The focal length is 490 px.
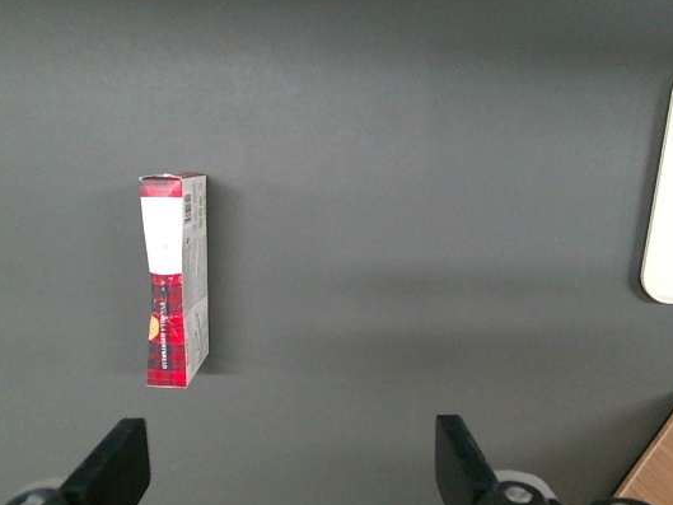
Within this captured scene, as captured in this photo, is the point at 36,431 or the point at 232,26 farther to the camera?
the point at 36,431

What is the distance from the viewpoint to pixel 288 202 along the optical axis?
527 millimetres

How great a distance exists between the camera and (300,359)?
0.557 meters

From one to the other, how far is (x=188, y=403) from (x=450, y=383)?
0.303 meters

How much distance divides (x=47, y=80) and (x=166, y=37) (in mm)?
130

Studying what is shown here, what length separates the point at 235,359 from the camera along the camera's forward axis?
1.820 feet

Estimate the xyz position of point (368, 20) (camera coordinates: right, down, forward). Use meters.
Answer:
(0.031, -0.231, 0.497)

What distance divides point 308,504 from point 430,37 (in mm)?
543

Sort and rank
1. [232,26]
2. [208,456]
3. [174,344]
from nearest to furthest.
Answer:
1. [174,344]
2. [232,26]
3. [208,456]

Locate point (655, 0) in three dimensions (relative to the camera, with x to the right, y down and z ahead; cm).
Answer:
(31.7, -25.1, 50.3)

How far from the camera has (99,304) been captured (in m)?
0.538

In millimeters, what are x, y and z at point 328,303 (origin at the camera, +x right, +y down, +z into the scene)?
(-9, 57, 547)

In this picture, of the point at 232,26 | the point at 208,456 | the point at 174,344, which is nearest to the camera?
the point at 174,344

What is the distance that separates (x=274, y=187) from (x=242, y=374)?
21.5cm

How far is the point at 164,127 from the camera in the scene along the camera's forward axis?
1.665ft

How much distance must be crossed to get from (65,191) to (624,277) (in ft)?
2.015

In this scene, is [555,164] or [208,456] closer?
[555,164]

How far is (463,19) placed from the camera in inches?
19.67

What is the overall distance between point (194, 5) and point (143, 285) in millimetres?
295

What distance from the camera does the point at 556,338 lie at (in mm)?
562

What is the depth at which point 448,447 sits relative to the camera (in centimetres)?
12.2

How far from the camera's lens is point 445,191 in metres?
0.529
